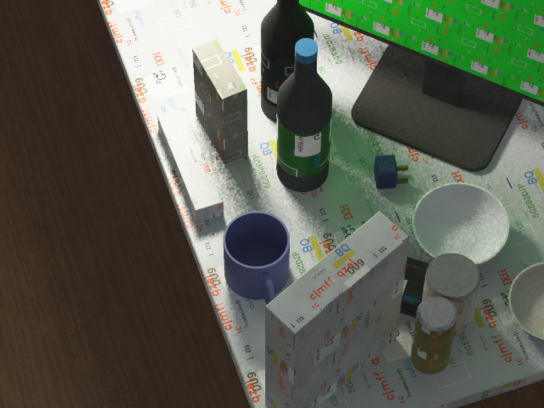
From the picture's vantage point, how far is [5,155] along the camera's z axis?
3647mm

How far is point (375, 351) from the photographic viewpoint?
256.8cm

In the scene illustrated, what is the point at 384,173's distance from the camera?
2691 millimetres

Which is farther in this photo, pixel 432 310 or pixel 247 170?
pixel 247 170

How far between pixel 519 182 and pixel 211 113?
0.46 m

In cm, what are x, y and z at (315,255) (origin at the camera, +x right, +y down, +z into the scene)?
(6.2, 7.3, 266.8)

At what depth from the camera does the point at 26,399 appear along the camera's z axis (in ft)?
11.07

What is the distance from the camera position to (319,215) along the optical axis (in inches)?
106.42

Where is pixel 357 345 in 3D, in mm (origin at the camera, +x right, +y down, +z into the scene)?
(113, 187, 2495)

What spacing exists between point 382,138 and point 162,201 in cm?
90.5

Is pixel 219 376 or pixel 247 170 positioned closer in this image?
pixel 247 170

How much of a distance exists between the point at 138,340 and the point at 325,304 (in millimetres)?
1172

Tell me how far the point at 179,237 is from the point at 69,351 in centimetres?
30.9

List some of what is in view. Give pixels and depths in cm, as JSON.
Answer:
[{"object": "bowl", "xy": [461, 222], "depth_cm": 269.3}, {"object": "mug", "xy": [257, 255], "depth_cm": 266.3}]

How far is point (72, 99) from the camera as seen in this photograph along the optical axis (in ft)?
12.19

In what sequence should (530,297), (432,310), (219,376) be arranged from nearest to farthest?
1. (432,310)
2. (530,297)
3. (219,376)

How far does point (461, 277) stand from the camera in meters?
2.52

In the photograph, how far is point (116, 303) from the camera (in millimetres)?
3478
